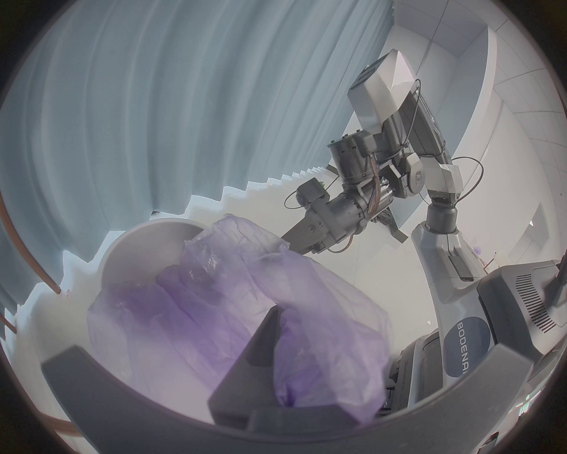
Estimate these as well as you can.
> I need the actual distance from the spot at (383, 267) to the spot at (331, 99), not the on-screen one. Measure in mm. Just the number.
1354
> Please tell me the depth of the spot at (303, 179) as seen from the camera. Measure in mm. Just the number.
1449
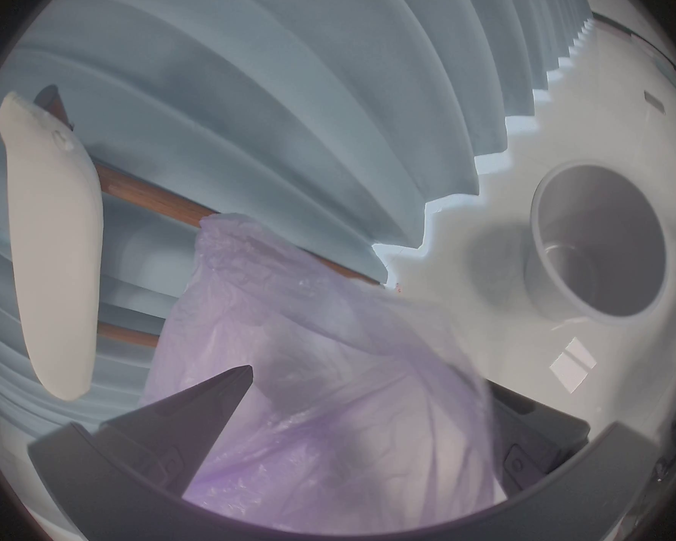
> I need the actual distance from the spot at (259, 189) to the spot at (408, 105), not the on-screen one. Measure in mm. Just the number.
298
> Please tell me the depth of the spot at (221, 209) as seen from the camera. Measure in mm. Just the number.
235
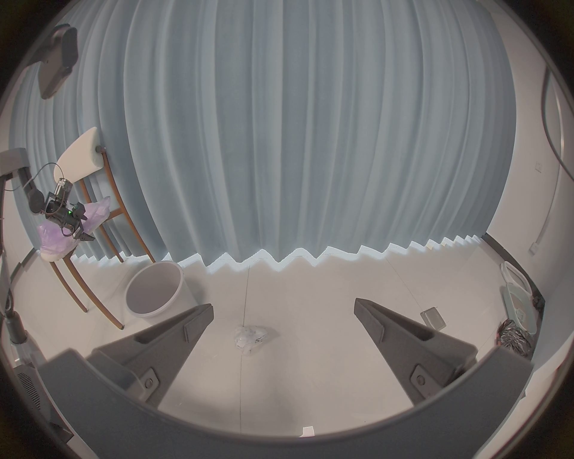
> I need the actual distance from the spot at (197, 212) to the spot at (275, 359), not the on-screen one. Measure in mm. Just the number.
634
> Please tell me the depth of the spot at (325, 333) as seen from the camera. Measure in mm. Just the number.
493
